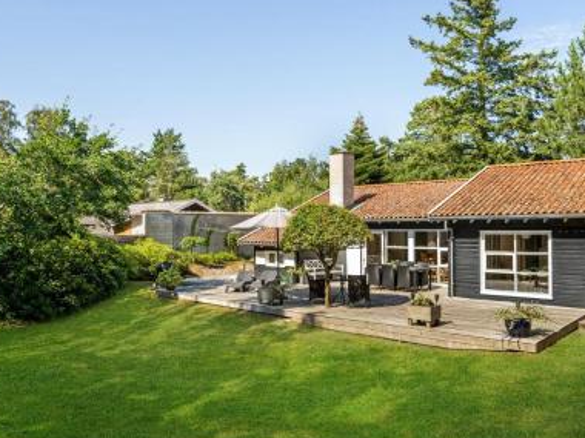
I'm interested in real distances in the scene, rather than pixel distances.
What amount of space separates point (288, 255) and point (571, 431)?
16438 mm

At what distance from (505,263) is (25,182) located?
13.6 meters

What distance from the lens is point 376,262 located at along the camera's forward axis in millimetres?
17741

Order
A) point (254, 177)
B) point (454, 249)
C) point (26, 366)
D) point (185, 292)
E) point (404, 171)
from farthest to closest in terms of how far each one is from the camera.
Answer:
point (254, 177) → point (404, 171) → point (185, 292) → point (454, 249) → point (26, 366)

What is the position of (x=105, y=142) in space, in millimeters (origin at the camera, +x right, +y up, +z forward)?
(-6918, 2907, 19651)

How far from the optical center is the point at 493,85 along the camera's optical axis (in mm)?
28473

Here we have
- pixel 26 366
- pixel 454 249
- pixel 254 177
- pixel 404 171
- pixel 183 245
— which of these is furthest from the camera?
pixel 254 177

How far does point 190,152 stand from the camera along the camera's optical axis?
7580 centimetres

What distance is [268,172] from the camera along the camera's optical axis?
2739 inches

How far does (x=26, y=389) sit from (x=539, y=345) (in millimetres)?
8996

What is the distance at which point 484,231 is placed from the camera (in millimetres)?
13361

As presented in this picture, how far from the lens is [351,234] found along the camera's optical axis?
12313 mm

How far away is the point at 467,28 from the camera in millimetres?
29056

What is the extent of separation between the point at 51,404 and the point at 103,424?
142 centimetres

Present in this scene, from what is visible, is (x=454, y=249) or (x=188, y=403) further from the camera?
(x=454, y=249)

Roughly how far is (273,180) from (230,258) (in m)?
35.6

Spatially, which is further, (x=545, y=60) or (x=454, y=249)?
(x=545, y=60)

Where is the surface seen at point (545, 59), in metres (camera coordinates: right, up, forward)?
(15.70, 9.99, 27.84)

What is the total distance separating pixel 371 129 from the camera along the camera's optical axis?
4506 centimetres

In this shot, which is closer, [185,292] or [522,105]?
[185,292]

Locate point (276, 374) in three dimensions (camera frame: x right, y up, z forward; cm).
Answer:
(-25, -274, 857)

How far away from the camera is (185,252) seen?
2628 centimetres

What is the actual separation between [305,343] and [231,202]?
55.4 meters
